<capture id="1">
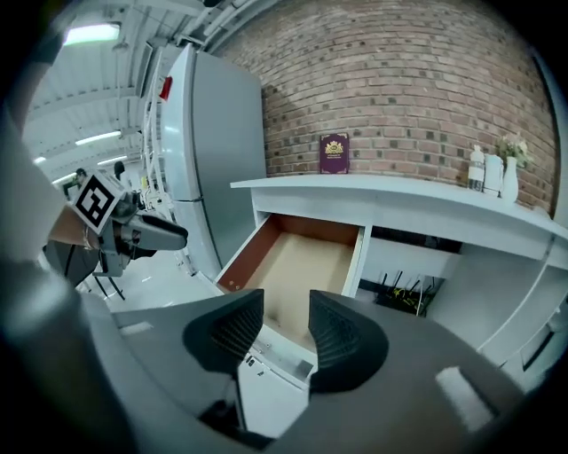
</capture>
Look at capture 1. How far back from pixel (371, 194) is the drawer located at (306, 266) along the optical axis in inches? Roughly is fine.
6
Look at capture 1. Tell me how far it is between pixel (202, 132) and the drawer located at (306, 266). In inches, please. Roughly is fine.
28
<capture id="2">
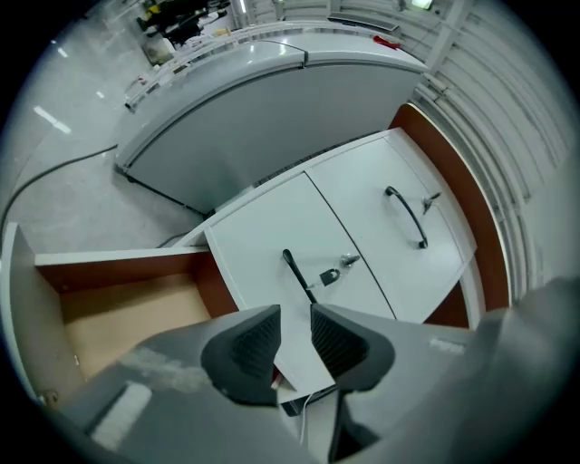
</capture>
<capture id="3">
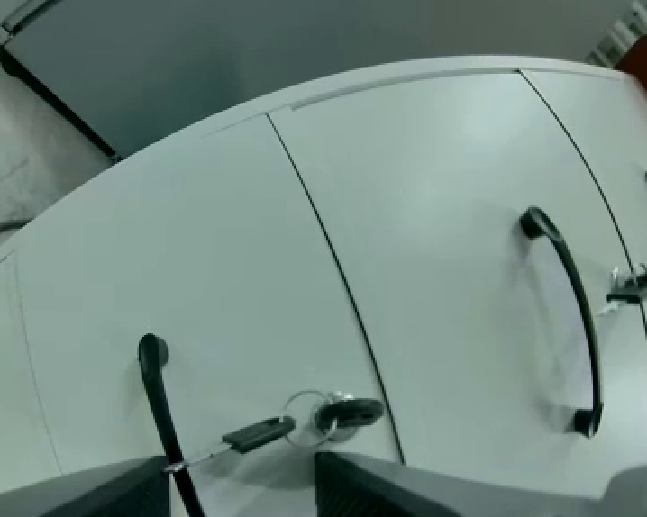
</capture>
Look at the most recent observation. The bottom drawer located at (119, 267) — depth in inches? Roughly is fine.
4
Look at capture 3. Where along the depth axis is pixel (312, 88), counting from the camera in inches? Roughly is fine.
6
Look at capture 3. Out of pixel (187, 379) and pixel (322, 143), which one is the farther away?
pixel (322, 143)
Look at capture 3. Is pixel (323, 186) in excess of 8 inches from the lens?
no
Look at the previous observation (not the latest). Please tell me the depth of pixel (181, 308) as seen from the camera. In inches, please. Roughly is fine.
8
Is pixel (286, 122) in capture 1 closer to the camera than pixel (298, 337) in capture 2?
no
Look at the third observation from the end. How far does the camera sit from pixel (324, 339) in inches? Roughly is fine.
3
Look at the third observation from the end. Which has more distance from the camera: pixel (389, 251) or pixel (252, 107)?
pixel (252, 107)
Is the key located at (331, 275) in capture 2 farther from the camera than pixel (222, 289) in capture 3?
yes
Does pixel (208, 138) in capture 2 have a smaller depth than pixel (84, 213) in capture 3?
no
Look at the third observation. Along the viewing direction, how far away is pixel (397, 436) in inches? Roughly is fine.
4
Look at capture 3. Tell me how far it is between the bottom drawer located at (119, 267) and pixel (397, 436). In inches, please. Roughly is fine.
6
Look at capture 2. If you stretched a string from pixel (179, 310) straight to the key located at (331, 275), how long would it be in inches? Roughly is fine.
12
